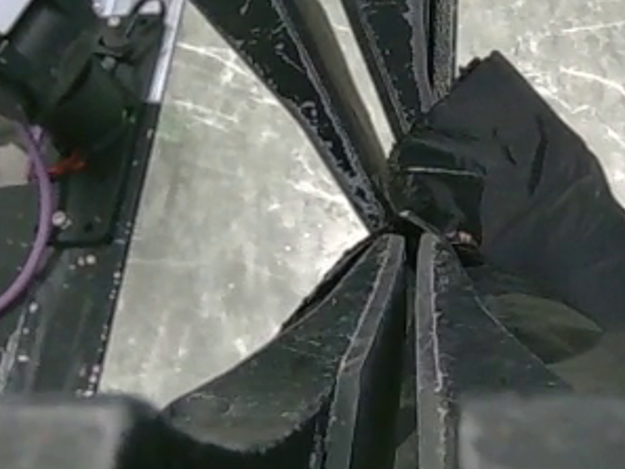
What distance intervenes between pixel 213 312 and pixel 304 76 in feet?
1.433

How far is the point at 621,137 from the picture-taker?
52.5 cm

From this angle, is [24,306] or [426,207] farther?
[24,306]

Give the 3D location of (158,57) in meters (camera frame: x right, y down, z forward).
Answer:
(-0.121, -0.142, 0.674)

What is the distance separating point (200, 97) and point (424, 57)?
52.1 centimetres

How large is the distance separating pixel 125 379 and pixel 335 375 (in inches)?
19.58

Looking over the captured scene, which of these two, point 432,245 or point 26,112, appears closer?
point 432,245

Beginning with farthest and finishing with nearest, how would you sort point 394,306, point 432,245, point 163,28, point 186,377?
point 163,28 → point 186,377 → point 432,245 → point 394,306

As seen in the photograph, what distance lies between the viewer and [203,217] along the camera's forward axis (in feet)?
1.972

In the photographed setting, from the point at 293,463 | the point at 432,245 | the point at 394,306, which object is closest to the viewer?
the point at 293,463

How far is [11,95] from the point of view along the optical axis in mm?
548

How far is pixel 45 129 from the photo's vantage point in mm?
623

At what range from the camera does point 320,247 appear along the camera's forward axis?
0.562m

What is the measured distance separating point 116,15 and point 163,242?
0.719 ft

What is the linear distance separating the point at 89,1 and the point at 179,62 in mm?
119

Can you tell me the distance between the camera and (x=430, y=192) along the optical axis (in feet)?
0.495

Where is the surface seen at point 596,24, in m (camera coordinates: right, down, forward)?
(0.204, -0.151, 0.565)

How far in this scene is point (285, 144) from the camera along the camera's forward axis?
605mm

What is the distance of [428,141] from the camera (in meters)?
0.147

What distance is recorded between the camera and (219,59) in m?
0.657

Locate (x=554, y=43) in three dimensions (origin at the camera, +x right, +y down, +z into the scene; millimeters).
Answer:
(173, -138, 570)

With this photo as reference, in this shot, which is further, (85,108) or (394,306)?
(85,108)

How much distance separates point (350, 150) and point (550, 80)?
1.476 ft
